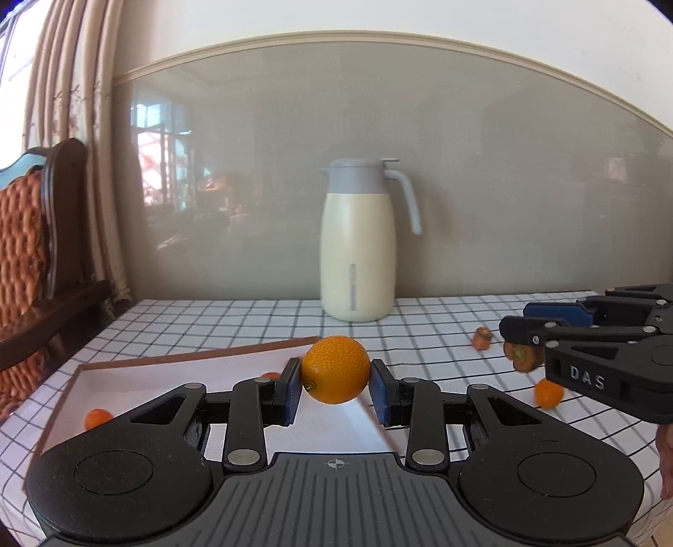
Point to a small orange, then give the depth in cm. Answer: (548,394), 29 centimeters
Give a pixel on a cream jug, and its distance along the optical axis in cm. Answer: (358,253), 49 centimeters
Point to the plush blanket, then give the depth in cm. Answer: I don't see a plush blanket.
